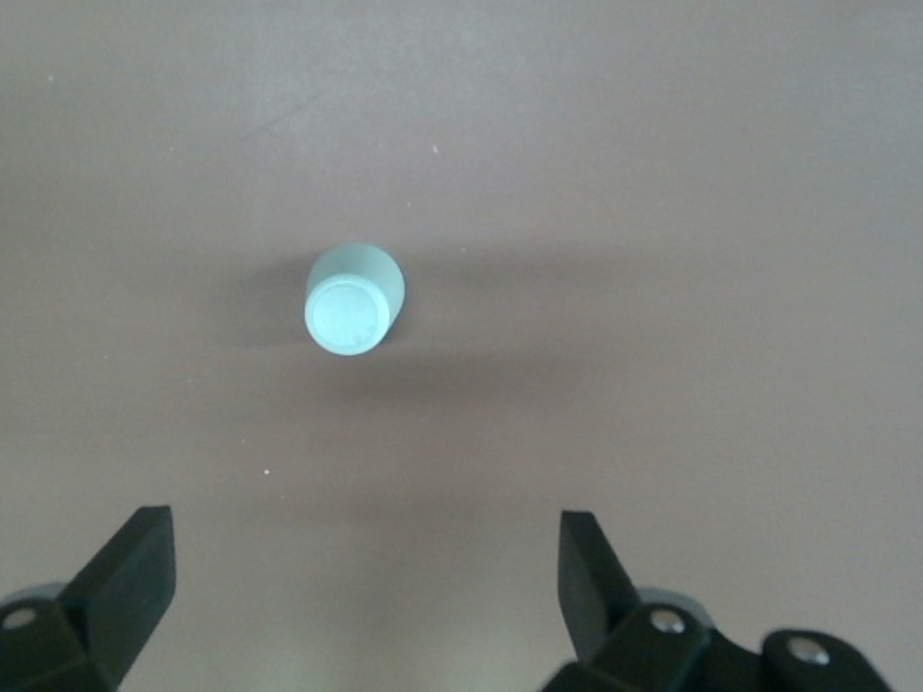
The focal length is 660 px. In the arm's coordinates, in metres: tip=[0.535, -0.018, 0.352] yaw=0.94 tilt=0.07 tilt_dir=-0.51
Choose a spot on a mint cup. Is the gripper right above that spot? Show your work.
Mint cup: pixel (353, 303)
Going straight down, the gripper lands at: (394, 295)
Error right in the picture ≈ -0.027 m
Error up in the picture ≈ 0.000 m
Picture right, in the arm's axes = (cos(yaw), sin(yaw)) = (cos(0.94), sin(0.94)) = (0.590, 0.808)
Picture up, in the arm's axes = (-sin(yaw), cos(yaw)) = (-0.808, 0.590)
Move = error right × picture right + error up × picture up = -0.027 × (0.590, 0.808) + 0.000 × (-0.808, 0.590) = (-0.016, -0.022) m
Target = tip + move = (0.535, -0.018) + (-0.016, -0.022) = (0.519, -0.040) m
Distance to move = √((-0.016)² + (-0.022)²) = 0.027 m
Lined up (within 0.02 m)? 0.027 ≥ 0.02, so no
